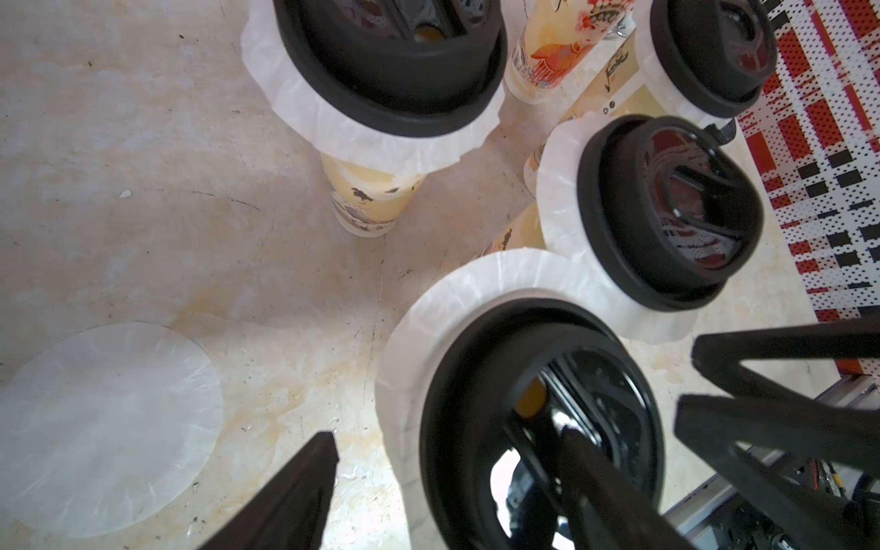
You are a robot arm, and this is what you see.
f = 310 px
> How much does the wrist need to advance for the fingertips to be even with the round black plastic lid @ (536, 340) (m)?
Approx. 0.014 meters.
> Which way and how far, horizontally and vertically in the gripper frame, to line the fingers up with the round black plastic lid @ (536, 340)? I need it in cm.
2.8 centimeters right, then 2.7 centimeters up.
